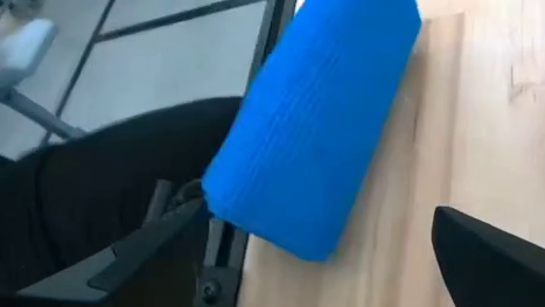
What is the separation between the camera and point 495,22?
14.6cm

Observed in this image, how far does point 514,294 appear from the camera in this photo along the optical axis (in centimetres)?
7.2

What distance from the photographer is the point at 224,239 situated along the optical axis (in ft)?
0.536

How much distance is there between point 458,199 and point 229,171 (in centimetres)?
7.7

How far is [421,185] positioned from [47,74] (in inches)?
99.93

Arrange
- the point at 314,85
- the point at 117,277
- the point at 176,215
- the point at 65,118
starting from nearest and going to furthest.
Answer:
the point at 117,277
the point at 176,215
the point at 314,85
the point at 65,118

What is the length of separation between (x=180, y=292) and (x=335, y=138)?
0.221 feet

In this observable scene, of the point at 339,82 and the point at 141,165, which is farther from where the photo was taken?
the point at 141,165

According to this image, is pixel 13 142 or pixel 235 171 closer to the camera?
pixel 235 171

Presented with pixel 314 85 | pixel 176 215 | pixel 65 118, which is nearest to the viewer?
pixel 176 215

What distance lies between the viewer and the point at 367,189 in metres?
0.142

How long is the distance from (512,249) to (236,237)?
108mm

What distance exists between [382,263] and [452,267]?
0.120ft

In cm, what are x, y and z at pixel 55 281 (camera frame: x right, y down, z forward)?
(-3.5, 2.1, 6.2)

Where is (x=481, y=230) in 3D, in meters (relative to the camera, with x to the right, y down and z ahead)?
(0.049, 0.018, 0.087)

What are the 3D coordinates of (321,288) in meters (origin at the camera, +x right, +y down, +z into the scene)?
(0.018, 0.048, 0.134)

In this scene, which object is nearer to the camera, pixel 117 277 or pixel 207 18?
pixel 117 277

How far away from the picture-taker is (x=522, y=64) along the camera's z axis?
0.438ft

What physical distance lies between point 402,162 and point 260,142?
59 mm

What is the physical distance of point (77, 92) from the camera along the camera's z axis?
77.00 inches

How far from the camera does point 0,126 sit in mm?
2204

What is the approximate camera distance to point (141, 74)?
1.745 metres

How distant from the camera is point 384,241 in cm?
13.1
